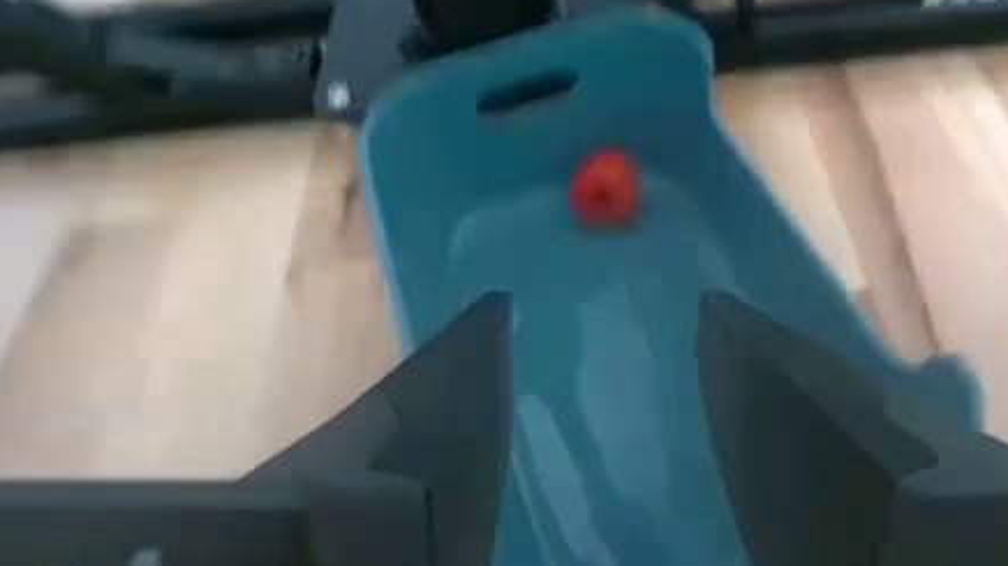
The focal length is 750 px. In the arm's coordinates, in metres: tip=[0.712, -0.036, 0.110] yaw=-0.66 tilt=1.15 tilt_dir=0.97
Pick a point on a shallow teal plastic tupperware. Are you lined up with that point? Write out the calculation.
Shallow teal plastic tupperware: at (613, 518)
Spot straight below the gripper: (648, 552)
Error right in the image ≈ -0.008 m
Error up in the image ≈ 0.009 m
Image right, in the arm's axes = (cos(yaw), sin(yaw)) = (cos(-0.66), sin(-0.66)) = (0.790, -0.613)
Image up, in the arm's axes = (-sin(yaw), cos(yaw)) = (0.613, 0.790)
Move = error right × image right + error up × image up = -0.008 × (0.790, -0.613) + 0.009 × (0.613, 0.790) = (-0.001, 0.012) m
New position = tip + move = (0.712, -0.036) + (-0.001, 0.012) = (0.711, -0.024) m
Length of the move = √((-0.001)² + 0.012²) = 0.012 m
Lined up (within 0.02 m)? 0.012 < 0.02, so yes
